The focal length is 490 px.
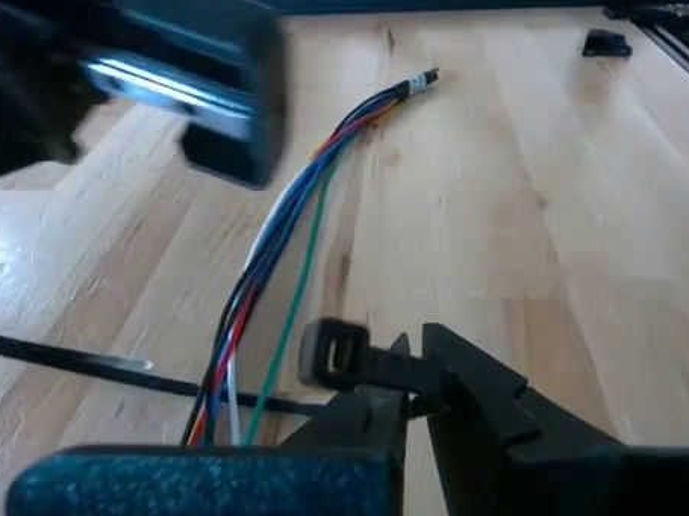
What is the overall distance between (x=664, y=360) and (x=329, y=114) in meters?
0.246

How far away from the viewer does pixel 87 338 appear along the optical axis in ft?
0.641

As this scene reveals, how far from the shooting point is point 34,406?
0.569 ft

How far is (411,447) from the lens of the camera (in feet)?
0.493

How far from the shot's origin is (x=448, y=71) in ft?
1.231

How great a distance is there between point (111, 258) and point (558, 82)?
0.314 m

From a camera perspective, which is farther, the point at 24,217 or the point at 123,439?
the point at 24,217

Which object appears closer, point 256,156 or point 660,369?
point 256,156

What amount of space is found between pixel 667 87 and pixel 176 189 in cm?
33.5

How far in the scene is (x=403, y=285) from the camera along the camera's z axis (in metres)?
0.204

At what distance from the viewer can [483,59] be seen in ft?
1.281

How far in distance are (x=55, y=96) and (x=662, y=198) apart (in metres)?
0.256

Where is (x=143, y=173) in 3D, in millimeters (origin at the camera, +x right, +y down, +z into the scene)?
(-116, -49, 290)

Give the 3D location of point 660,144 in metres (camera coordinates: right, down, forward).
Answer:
(0.184, -0.066, 0.274)

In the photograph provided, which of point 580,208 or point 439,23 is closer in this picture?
point 580,208

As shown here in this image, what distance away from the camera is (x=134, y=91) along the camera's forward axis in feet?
0.403

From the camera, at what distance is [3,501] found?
0.149 m

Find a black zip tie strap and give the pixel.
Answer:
(34, 348)
